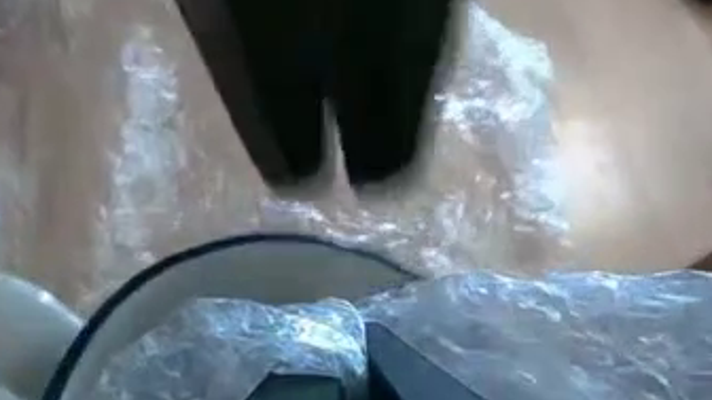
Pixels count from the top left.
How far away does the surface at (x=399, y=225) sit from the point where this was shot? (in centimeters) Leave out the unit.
24.4
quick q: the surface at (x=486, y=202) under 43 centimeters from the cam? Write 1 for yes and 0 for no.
1
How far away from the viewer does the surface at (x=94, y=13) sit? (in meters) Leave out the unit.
0.231
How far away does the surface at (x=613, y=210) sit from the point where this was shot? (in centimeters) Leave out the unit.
29.2
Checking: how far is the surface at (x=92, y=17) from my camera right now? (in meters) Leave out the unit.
0.230
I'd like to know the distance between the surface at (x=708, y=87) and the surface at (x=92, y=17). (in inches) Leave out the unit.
11.8
